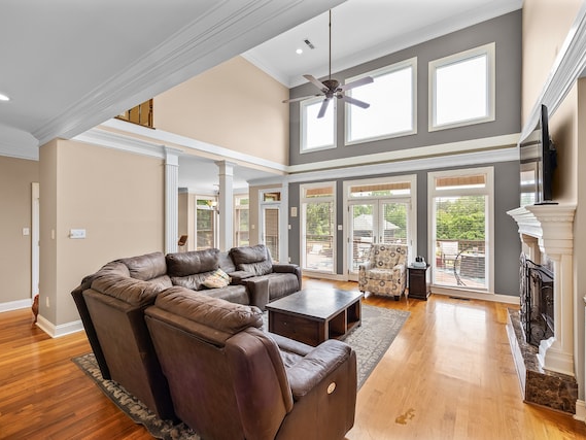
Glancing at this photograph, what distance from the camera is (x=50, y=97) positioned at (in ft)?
8.43

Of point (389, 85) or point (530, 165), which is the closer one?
point (530, 165)

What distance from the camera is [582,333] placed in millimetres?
1996

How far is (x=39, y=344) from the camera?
10.3 ft

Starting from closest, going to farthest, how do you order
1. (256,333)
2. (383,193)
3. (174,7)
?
1. (256,333)
2. (174,7)
3. (383,193)

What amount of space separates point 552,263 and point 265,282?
323cm

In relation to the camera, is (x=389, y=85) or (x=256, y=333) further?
(x=389, y=85)

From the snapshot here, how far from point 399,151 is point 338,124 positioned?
170 centimetres

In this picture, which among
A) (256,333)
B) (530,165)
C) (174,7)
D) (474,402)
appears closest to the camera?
(256,333)

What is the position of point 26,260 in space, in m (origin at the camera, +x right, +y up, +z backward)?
(-4.23, -0.64, -4.45)

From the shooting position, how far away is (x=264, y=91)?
6536 millimetres

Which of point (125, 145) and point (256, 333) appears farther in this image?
point (125, 145)

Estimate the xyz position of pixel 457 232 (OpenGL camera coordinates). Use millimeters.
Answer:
(3061, -232, -5113)

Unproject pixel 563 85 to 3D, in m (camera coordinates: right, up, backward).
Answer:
(2.17, 1.08, -2.20)

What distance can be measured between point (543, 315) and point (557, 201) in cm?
109

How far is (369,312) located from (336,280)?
2.29 metres

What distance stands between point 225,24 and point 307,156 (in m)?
5.65

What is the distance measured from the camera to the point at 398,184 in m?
5.76

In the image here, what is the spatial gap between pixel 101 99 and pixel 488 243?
5.81 meters

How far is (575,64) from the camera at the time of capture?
1.93m

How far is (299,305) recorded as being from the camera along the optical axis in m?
3.18

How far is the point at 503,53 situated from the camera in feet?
15.6

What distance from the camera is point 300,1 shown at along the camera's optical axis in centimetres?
125
